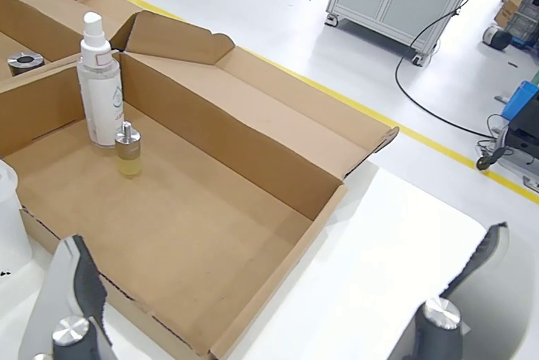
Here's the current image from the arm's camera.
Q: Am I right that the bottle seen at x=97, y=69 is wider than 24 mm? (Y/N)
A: Y
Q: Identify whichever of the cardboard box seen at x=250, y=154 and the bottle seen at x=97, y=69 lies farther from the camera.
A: Of the cardboard box seen at x=250, y=154 and the bottle seen at x=97, y=69, the more distant from the viewpoint is the cardboard box.
